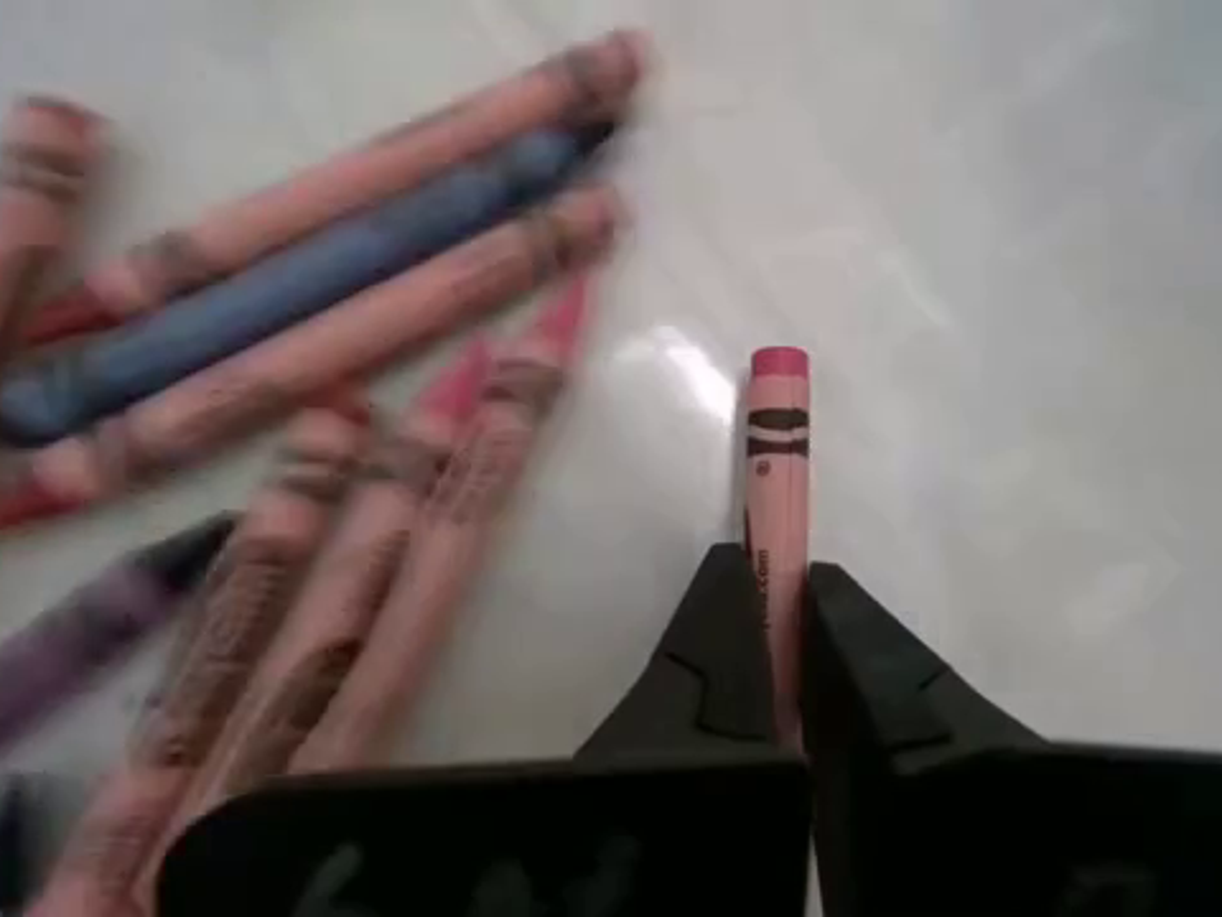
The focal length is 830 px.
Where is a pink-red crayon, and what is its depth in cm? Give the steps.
Location: (574, 90)
Edge pixels: (42, 310), (644, 61)
Apparent size = sqrt((644 - 42)**2 + (310 - 61)**2) = 651 px
Physical size ~ 8.8 cm
Depth = focal length * physical size / apparent size = 830 * 8.8 / 651 = 11.2 cm
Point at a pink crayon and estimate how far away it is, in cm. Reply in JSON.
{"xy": [347, 739], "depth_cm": 10.0}
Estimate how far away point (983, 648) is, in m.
0.115
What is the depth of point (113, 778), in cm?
10.0
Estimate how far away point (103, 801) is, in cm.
9.9
